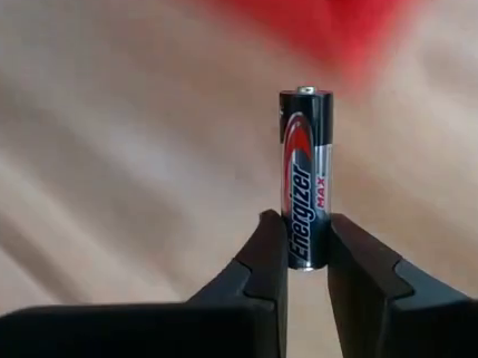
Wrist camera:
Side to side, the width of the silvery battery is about 0.013m.
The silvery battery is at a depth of 0.091m.
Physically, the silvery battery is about 0.048m in length.
